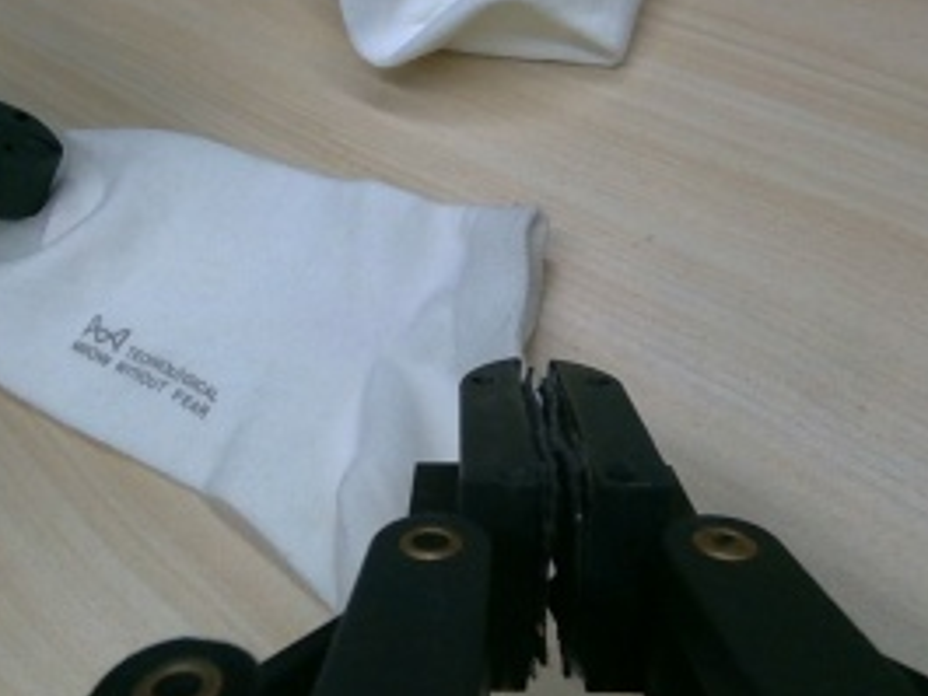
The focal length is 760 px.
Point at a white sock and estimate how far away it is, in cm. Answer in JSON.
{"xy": [509, 5], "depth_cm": 18.2}
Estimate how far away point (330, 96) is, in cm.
20.5
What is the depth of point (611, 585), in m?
0.07
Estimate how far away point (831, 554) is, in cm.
13.1
